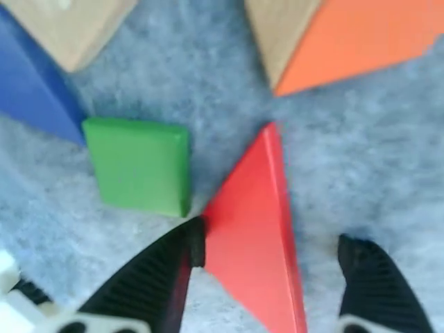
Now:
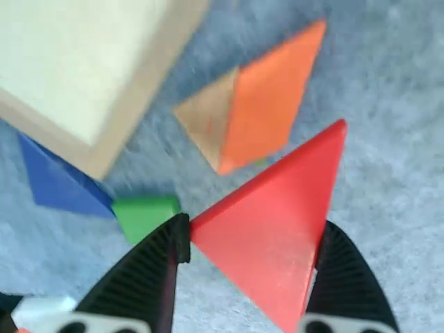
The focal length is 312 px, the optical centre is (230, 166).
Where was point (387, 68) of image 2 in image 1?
out of view
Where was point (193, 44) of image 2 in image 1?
out of view
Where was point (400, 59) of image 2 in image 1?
out of view
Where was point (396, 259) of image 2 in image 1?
out of view
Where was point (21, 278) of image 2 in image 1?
out of view
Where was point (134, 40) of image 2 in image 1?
out of view
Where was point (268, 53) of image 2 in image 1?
out of view
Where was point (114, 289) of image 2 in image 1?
on the gripper
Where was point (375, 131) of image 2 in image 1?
out of view
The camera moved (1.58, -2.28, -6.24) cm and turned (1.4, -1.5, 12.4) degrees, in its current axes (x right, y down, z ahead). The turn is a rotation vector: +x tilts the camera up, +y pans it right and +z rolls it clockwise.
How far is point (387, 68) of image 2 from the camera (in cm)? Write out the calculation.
Match in image 1: out of view, so can't triangulate
Depth by eye ≈ 11.6 cm
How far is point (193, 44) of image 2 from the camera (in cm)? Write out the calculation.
Match in image 1: out of view, so can't triangulate
Depth by eye ≈ 12.3 cm
